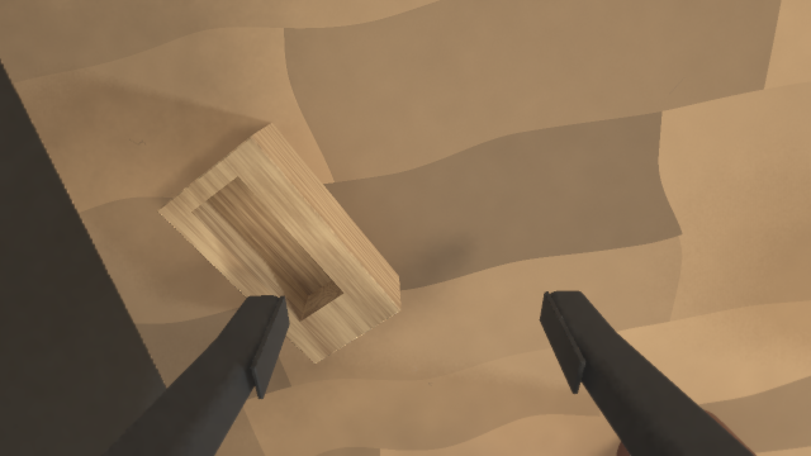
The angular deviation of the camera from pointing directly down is 23 deg.
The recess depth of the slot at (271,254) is 1.7 cm.
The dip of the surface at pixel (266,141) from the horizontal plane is 90 deg.
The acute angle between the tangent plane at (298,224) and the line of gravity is 90 deg.
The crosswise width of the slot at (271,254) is 2.0 cm.
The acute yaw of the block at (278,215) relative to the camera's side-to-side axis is 55 deg.
